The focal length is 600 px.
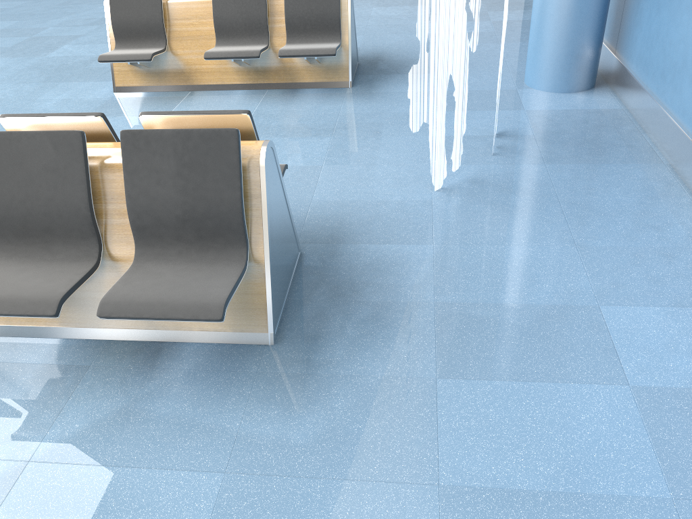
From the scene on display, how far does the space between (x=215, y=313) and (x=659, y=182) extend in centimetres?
286

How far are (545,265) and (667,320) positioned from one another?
61 centimetres

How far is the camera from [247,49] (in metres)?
5.16

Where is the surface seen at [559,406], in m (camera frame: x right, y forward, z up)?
(0.80, 2.25, -0.55)

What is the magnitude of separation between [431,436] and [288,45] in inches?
161

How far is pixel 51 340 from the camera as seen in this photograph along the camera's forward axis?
2.74 metres

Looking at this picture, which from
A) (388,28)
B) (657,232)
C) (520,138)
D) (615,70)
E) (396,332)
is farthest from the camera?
(388,28)

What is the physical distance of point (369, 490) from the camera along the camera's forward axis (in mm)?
2001

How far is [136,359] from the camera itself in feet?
8.52

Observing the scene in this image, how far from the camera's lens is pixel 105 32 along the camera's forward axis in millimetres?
7804

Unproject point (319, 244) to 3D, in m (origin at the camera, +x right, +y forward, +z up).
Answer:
(-0.15, 3.28, 0.08)

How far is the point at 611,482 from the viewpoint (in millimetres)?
1976

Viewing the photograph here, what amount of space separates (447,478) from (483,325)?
0.82 metres

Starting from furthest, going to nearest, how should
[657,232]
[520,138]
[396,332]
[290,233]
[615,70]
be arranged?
[615,70], [520,138], [657,232], [290,233], [396,332]

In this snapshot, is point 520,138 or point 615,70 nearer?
point 520,138

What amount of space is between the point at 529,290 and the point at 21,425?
2243 mm

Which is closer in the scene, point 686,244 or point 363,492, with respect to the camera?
point 363,492

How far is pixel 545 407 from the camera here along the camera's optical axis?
2253mm

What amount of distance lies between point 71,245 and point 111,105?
326 cm

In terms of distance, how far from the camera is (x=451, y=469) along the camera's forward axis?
2.05m

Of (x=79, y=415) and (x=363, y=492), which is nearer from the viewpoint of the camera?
(x=363, y=492)

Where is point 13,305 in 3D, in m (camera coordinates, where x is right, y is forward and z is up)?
(-1.28, 2.31, -0.18)

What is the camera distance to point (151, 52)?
5267mm
